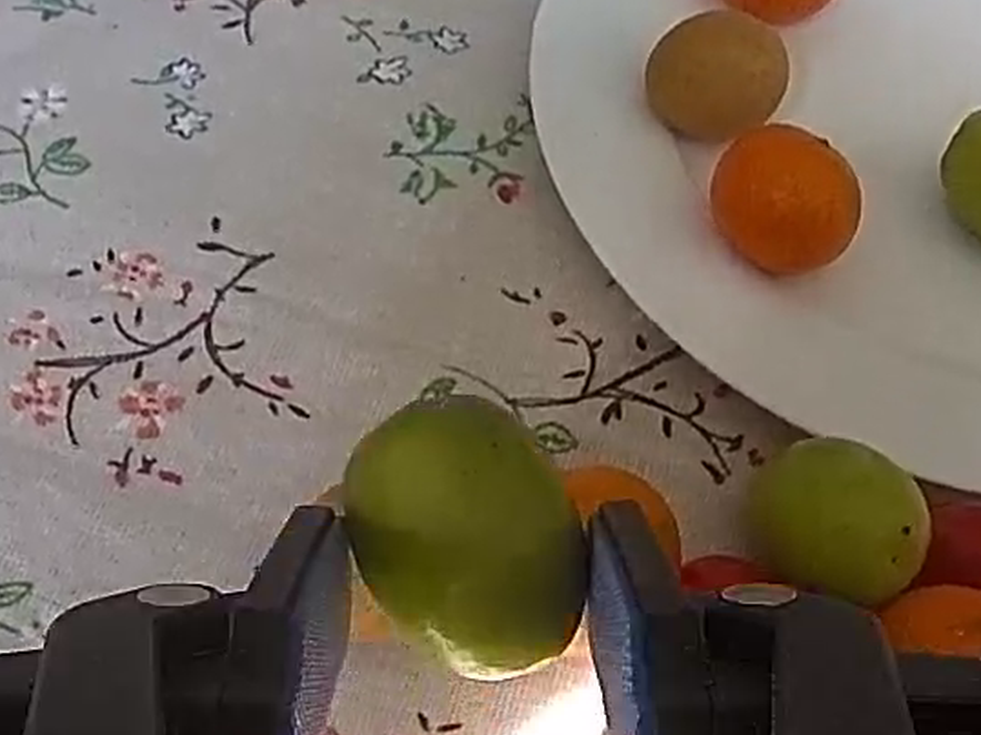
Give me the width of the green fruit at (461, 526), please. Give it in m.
0.025 m

